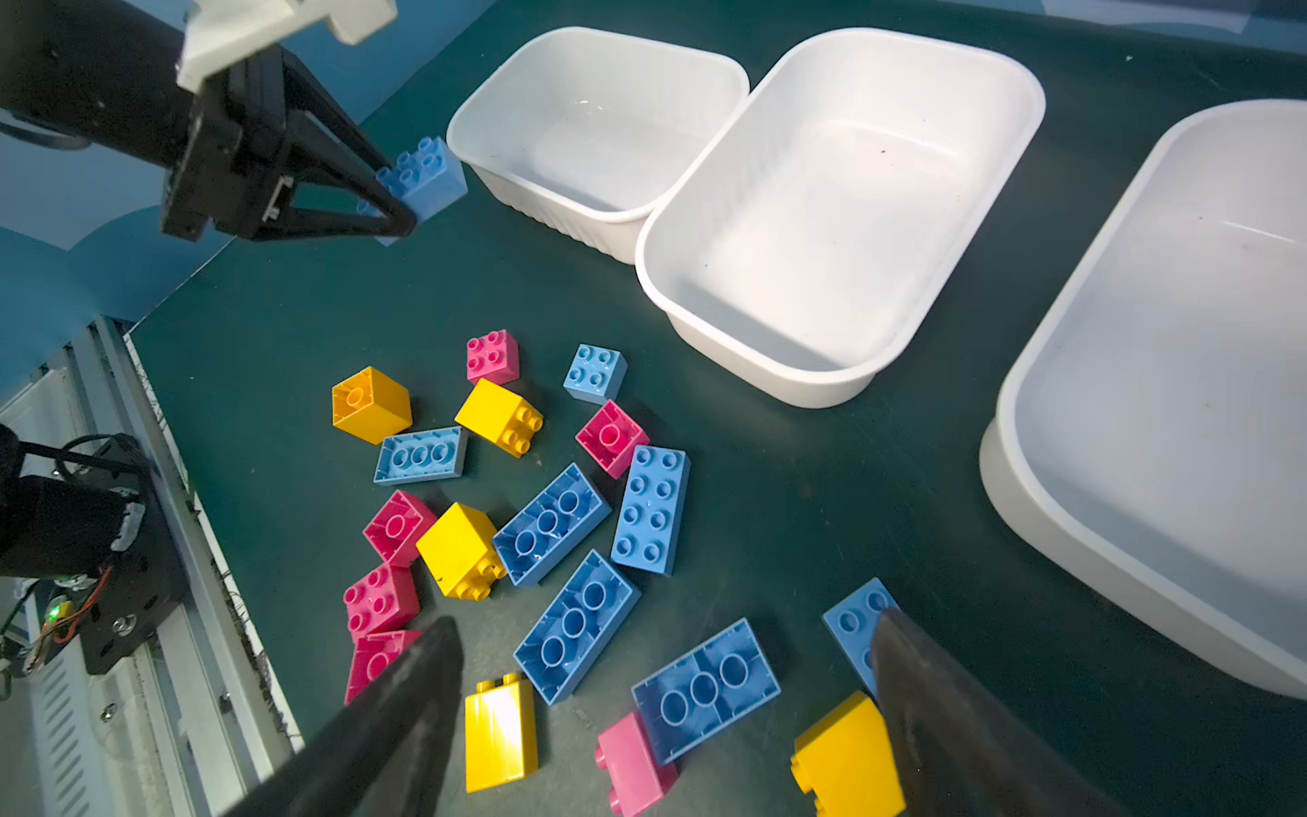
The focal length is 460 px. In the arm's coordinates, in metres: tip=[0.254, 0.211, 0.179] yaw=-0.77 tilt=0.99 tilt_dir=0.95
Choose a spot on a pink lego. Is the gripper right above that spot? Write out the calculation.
Pink lego: at (642, 781)
Spot straight below the gripper: (723, 642)
Error right in the picture ≈ -0.037 m
Error up in the picture ≈ -0.048 m
Picture right, in the arm's axes = (cos(yaw), sin(yaw)) = (cos(-0.77), sin(-0.77)) = (0.718, -0.696)
Picture up, in the arm's axes = (-sin(yaw), cos(yaw)) = (0.696, 0.718)
Move = error right · picture right + error up · picture up = -0.037 · (0.718, -0.696) + (-0.048) · (0.696, 0.718) = (-0.060, -0.009) m
Target = tip + move = (0.254, 0.211) + (-0.060, -0.009) = (0.194, 0.202) m
Distance to move = √((-0.060)² + (-0.009)²) = 0.061 m
Lined up (within 0.02 m)? 0.061 ≥ 0.02, so no
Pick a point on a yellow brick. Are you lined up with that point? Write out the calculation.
Yellow brick: at (497, 415)
Spot straight below the gripper: (723, 642)
Error right in the picture ≈ -0.135 m
Error up in the picture ≈ 0.124 m
Picture right, in the arm's axes = (cos(yaw), sin(yaw)) = (cos(-0.77), sin(-0.77)) = (0.718, -0.696)
Picture up, in the arm's axes = (-sin(yaw), cos(yaw)) = (0.696, 0.718)
Move = error right · picture right + error up · picture up = -0.135 · (0.718, -0.696) + 0.124 · (0.696, 0.718) = (-0.011, 0.183) m
Target = tip + move = (0.254, 0.211) + (-0.011, 0.183) = (0.243, 0.394) m
Distance to move = √((-0.011)² + 0.183²) = 0.183 m
Lined up (within 0.02 m)? 0.183 ≥ 0.02, so no
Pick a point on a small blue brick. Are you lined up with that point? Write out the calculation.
Small blue brick: at (565, 512)
Spot straight below the gripper: (723, 642)
Error right in the picture ≈ -0.086 m
Error up in the picture ≈ 0.064 m
Picture right, in the arm's axes = (cos(yaw), sin(yaw)) = (cos(-0.77), sin(-0.77)) = (0.718, -0.696)
Picture up, in the arm's axes = (-sin(yaw), cos(yaw)) = (0.696, 0.718)
Move = error right · picture right + error up · picture up = -0.086 · (0.718, -0.696) + 0.064 · (0.696, 0.718) = (-0.017, 0.106) m
Target = tip + move = (0.254, 0.211) + (-0.017, 0.106) = (0.237, 0.317) m
Distance to move = √((-0.017)² + 0.106²) = 0.107 m
Lined up (within 0.02 m)? 0.107 ≥ 0.02, so no
